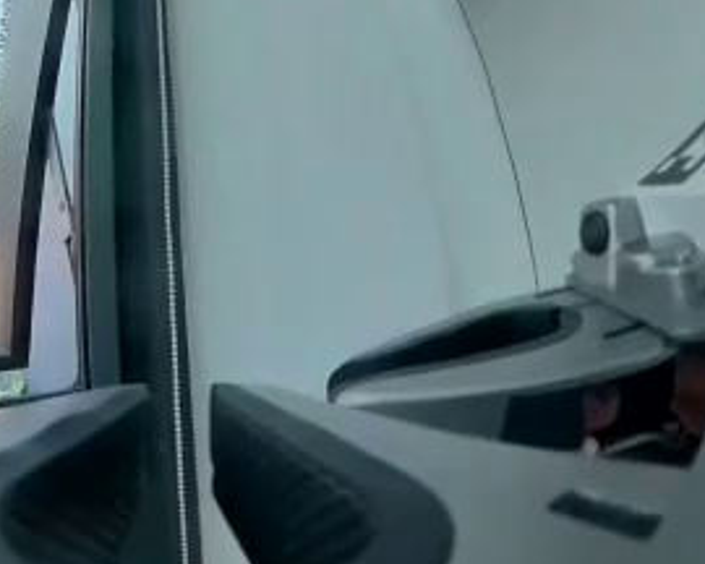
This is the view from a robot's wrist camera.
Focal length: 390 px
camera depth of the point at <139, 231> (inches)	12.5
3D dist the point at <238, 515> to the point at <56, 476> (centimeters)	5.7
